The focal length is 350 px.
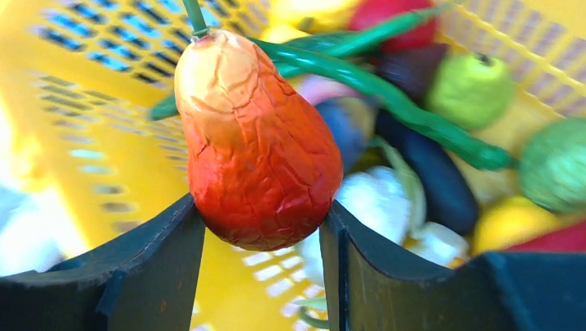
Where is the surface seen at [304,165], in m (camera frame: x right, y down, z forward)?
(0.003, 0.000, 0.112)

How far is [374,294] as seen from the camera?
6.8cm

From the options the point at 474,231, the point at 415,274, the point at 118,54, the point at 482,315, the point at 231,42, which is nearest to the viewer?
the point at 482,315

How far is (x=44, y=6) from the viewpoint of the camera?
0.833 ft

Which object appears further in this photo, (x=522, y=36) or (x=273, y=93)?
(x=522, y=36)

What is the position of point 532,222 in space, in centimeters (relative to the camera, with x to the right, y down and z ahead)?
(17.2, 4.1, 26.1)

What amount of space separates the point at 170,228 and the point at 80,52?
0.872 ft

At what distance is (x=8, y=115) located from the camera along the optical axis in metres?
0.209

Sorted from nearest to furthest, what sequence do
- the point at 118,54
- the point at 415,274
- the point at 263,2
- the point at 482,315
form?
the point at 482,315
the point at 415,274
the point at 118,54
the point at 263,2

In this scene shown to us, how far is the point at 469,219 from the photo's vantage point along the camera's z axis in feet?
0.934

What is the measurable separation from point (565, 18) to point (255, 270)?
0.263m

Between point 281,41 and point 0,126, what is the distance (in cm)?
22.9

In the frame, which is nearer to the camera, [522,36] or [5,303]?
[5,303]

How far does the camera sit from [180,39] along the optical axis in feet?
1.133

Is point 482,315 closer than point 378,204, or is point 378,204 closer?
point 482,315

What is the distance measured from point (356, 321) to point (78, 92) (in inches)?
11.43

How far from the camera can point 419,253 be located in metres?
0.279

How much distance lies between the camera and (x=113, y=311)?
0.068 metres

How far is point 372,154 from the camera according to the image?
29.6cm

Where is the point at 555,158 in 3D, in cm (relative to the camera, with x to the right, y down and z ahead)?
(18.5, -0.5, 25.6)

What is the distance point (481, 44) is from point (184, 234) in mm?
290

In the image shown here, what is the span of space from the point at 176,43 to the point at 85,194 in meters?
0.199

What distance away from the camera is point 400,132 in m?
0.301
